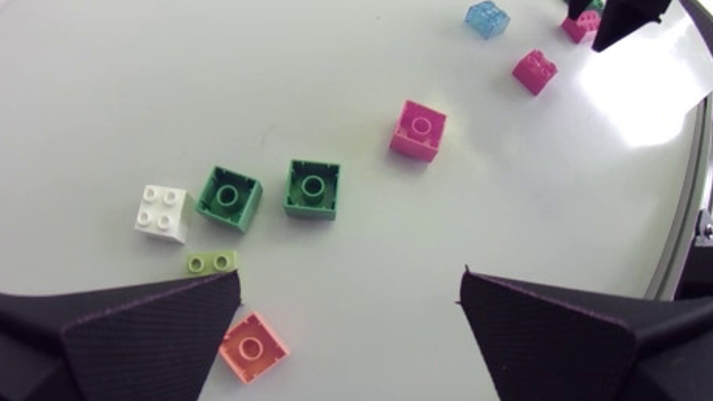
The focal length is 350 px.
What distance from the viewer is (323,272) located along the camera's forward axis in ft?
0.707

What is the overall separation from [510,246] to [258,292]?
0.172 m

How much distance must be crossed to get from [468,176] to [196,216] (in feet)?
0.629

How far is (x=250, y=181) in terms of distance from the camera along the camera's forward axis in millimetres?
209

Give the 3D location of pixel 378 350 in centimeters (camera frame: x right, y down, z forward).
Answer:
(1.4, 9.2, 20.3)

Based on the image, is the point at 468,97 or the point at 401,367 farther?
the point at 468,97

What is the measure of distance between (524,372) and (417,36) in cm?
28.8

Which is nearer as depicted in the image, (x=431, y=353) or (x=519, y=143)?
(x=431, y=353)

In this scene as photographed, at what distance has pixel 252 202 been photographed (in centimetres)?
20.8

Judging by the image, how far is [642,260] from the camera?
239 millimetres

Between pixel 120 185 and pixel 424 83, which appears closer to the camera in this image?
pixel 120 185

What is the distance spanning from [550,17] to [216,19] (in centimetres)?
36.6

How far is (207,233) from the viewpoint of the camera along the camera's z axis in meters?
0.216

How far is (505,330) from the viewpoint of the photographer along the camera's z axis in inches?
3.16

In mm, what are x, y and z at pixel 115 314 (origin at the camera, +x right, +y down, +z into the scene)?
(-45, 22, 53)

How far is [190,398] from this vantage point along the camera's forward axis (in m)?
0.078

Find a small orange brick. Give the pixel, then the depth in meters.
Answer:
(252, 347), 0.180 meters

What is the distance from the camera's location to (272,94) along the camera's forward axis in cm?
25.5
